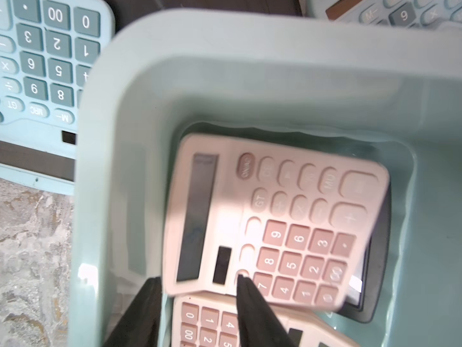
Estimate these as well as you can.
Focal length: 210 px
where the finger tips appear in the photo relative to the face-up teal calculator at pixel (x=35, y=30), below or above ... below
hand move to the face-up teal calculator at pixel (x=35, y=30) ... left by 118 millimetres, up by 100 millimetres, forward by 111 millimetres
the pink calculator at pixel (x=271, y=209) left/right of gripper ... right
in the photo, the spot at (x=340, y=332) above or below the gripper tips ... below
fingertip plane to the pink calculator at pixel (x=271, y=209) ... 61 millimetres
